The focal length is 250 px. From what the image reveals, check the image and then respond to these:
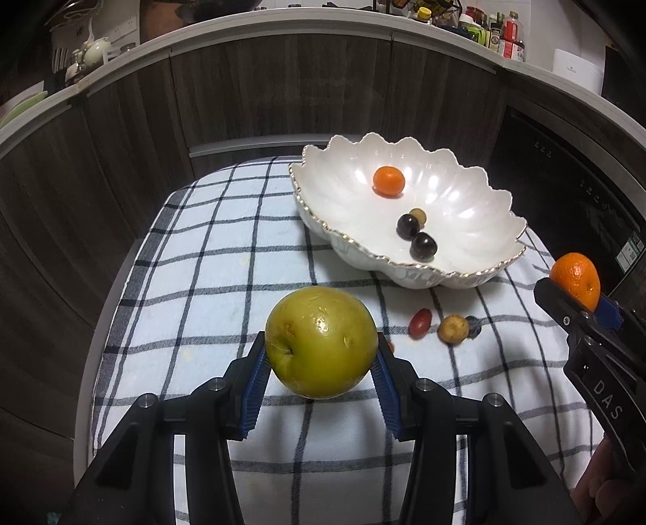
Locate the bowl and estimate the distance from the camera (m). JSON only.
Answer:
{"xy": [318, 202], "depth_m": 0.279}

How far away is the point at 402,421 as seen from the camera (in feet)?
0.198

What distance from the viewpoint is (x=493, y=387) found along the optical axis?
0.163 m

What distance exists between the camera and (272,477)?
0.412ft

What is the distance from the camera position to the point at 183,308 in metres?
0.210

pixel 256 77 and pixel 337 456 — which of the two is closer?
pixel 337 456

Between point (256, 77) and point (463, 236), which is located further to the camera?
point (256, 77)

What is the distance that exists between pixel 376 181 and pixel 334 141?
8.6 cm

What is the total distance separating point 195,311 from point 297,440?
0.144 metres

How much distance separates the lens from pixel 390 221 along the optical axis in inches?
11.52

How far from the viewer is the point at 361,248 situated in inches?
6.99

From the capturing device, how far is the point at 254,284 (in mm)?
233

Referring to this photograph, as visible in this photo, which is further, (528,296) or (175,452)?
(528,296)

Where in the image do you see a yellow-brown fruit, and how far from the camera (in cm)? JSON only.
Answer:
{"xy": [453, 329], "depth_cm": 18.5}

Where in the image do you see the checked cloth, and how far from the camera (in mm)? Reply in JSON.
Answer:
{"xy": [201, 283], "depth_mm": 231}

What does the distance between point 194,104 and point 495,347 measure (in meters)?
0.818

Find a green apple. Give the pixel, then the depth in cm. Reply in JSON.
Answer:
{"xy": [321, 342], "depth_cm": 8.1}

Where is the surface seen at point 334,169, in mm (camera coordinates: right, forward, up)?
(20, 319, 145)

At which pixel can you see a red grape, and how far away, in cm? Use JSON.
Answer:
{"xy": [420, 322], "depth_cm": 19.7}

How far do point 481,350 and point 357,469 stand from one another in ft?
0.496

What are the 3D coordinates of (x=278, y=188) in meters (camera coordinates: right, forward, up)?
(-0.060, 0.341, 0.125)

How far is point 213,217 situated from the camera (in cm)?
29.6

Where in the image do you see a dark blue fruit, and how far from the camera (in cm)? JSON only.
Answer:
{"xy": [472, 326], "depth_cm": 19.2}
